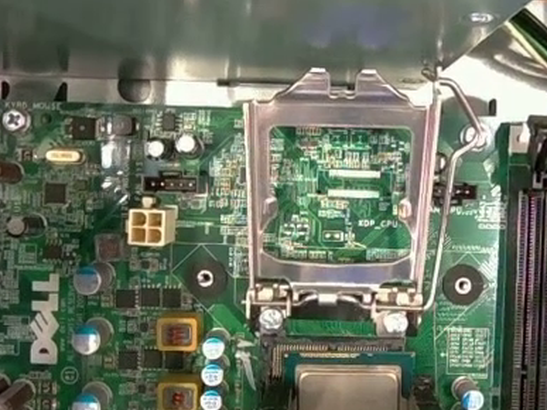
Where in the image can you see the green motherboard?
(x=93, y=267)
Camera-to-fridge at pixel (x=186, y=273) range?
There isn't a fridge in this view.
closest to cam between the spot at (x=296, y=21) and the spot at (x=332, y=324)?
The spot at (x=296, y=21)
